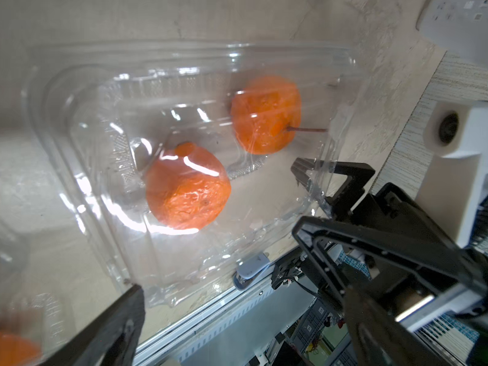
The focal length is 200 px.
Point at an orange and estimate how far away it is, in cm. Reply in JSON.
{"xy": [187, 179], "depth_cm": 14.4}
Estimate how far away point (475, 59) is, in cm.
23.4
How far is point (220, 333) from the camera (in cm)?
38.9
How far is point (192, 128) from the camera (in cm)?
15.2
